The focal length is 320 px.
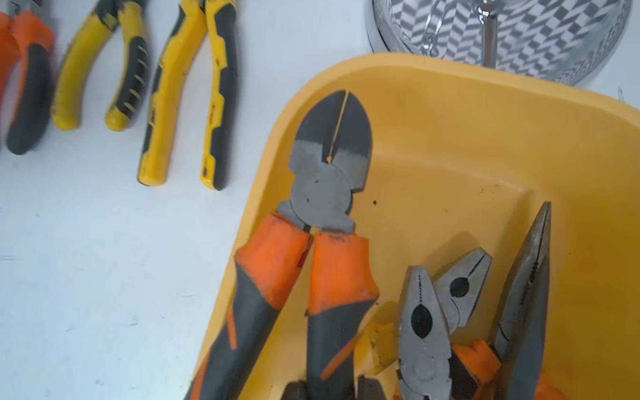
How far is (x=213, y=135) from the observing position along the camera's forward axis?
0.607ft

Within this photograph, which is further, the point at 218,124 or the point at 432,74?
the point at 218,124

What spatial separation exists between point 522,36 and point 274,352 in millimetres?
203

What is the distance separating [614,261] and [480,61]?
0.106 m

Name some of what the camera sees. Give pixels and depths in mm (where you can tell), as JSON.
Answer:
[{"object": "tub", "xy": [575, 117], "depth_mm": 126}, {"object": "orange-and-black side cutters", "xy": [329, 148]}]

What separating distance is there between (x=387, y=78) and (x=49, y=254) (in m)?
0.221

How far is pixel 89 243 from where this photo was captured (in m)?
0.193

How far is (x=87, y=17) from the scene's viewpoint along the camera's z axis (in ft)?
0.705

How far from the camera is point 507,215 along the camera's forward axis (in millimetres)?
171

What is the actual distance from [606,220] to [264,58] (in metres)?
0.197

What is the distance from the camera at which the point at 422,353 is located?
134 mm

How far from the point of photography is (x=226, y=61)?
196 millimetres

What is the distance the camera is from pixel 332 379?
0.248 feet

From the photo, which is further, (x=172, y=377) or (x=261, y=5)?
(x=261, y=5)

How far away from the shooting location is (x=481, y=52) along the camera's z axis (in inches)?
6.80

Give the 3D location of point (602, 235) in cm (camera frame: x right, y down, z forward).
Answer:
(12.3, 1.4, 14.3)

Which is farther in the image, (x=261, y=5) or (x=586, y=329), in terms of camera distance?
(x=261, y=5)

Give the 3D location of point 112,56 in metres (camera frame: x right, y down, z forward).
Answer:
(-0.144, -0.093, 0.220)
